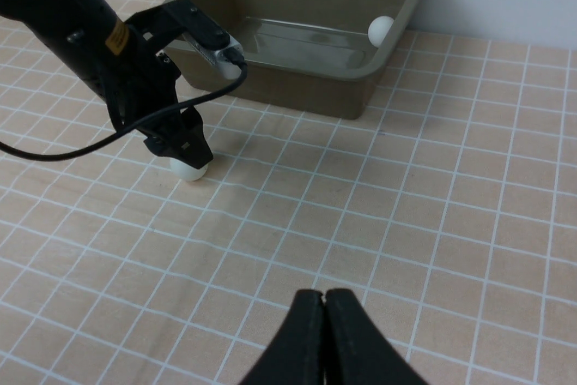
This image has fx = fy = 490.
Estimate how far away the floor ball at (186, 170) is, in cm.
54.9
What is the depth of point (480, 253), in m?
0.45
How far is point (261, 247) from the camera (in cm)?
48.4
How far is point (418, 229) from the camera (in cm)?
47.8
